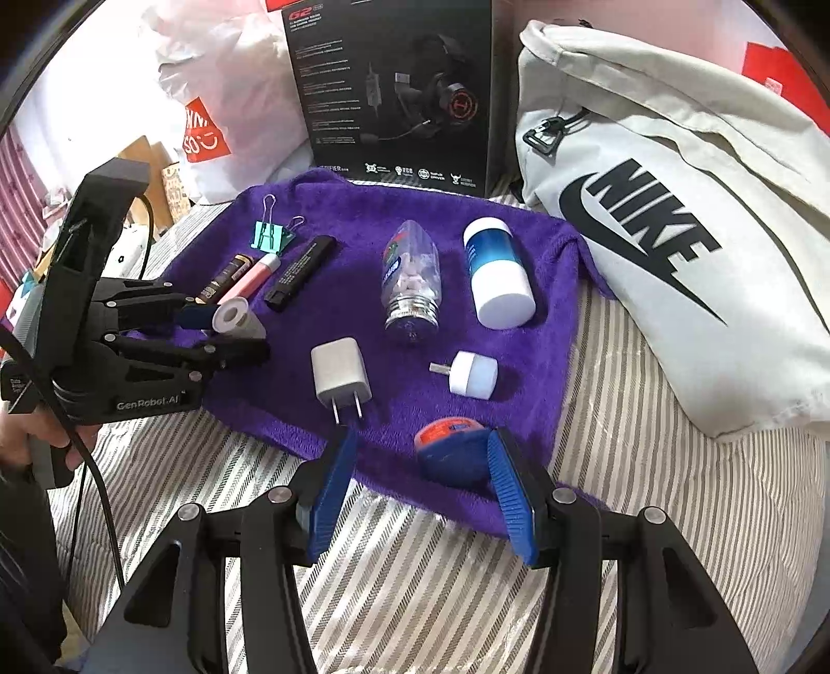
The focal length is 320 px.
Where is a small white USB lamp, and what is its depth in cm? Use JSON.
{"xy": [471, 374], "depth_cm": 15.9}
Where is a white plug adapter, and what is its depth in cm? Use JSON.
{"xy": [340, 376], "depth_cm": 15.8}
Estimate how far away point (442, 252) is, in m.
0.236
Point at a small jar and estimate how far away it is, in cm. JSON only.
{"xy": [450, 447], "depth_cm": 13.0}
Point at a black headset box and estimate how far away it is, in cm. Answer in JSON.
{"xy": [393, 93], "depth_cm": 22.1}
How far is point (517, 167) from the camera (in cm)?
29.0
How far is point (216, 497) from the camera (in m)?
0.152
